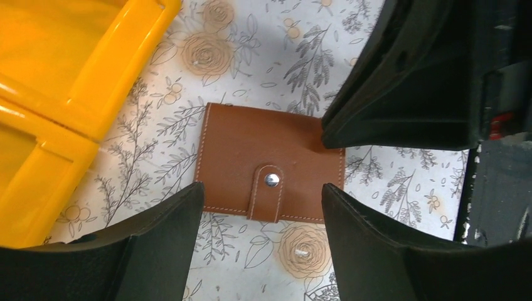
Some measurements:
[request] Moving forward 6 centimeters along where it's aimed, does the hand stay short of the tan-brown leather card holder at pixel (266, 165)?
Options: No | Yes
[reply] No
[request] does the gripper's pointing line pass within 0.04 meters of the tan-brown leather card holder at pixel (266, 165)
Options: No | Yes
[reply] Yes
